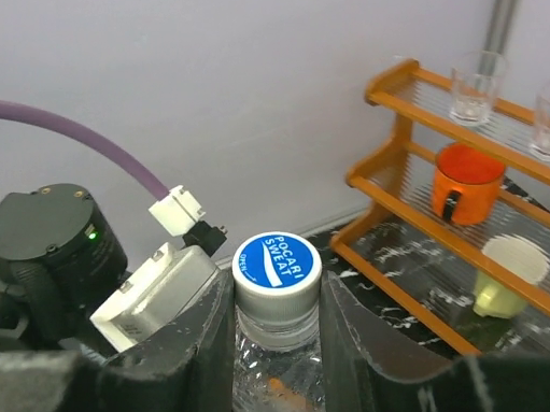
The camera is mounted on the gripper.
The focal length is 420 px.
What's the blue label's width?
About 2.4cm
checking depth order, the bottle or the blue label nearer the camera?
The blue label
